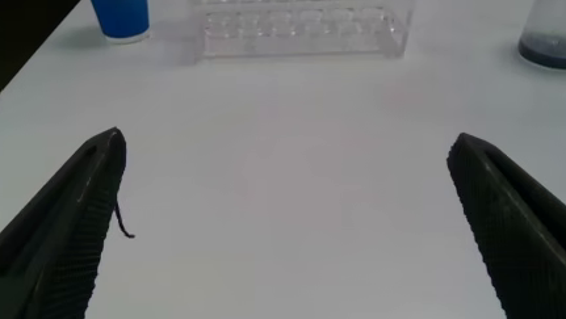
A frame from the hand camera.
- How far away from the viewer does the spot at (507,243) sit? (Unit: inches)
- 3.7 inches
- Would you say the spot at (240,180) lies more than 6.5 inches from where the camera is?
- yes
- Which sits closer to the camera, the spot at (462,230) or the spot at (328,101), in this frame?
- the spot at (462,230)
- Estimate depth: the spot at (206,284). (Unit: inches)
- 10.2 inches
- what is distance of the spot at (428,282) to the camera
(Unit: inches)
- 10.4 inches
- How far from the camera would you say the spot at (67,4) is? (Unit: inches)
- 100.8 inches
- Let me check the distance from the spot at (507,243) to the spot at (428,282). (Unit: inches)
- 7.3 inches
